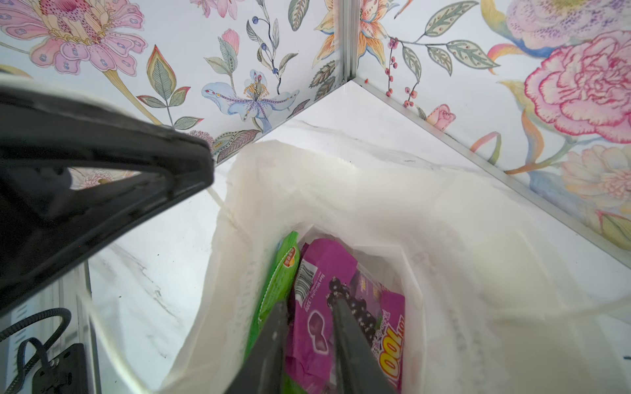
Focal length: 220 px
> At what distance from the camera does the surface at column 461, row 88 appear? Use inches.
Approximately 15.9in
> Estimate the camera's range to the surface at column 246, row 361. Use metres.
Approximately 0.064m
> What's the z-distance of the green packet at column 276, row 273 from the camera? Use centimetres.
Approximately 22.1cm
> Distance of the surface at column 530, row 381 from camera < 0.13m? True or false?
False
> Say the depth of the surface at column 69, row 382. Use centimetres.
Approximately 32.6cm
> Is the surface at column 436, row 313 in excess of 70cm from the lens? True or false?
False
